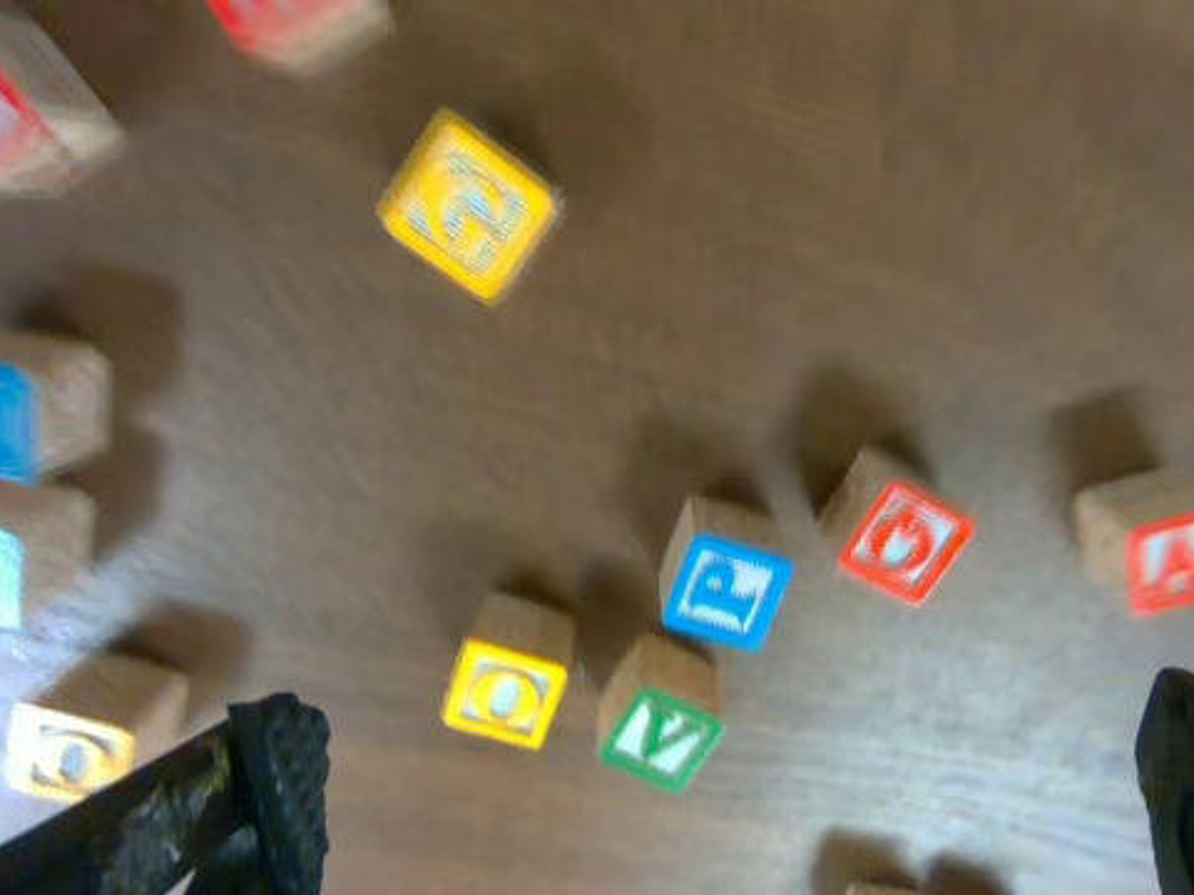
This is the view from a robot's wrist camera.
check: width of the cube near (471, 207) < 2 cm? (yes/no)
no
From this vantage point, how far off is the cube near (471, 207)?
19.5 cm
